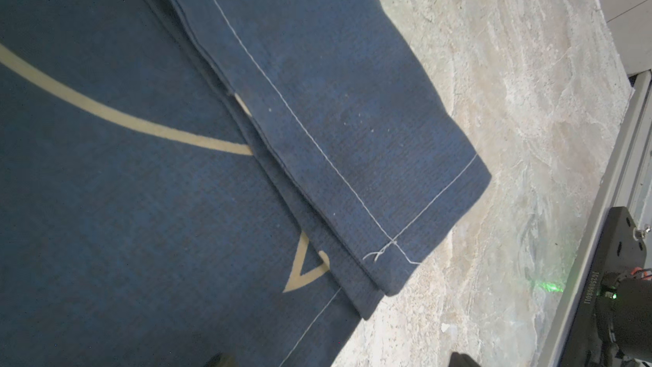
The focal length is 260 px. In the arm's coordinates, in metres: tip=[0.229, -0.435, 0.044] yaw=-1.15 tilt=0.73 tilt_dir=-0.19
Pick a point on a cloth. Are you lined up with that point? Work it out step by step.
Cloth: at (183, 229)
Spot straight below the gripper: (321, 331)
Offset right in the picture ≈ -0.056 m
Offset up in the picture ≈ 0.042 m
Picture right, in the arm's axes = (cos(yaw), sin(yaw)) = (cos(-1.15), sin(-1.15)) = (0.408, -0.913)
Picture up, in the arm's axes = (-sin(yaw), cos(yaw)) = (0.913, 0.408)
Move = offset right × picture right + offset up × picture up = -0.056 × (0.408, -0.913) + 0.042 × (0.913, 0.408) = (0.015, 0.068) m
New position = tip + move = (0.229, -0.435) + (0.015, 0.068) = (0.244, -0.367) m
Distance to move = √(0.015² + 0.068²) = 0.070 m
Lined up (within 0.02 m)? 0.070 ≥ 0.02, so no
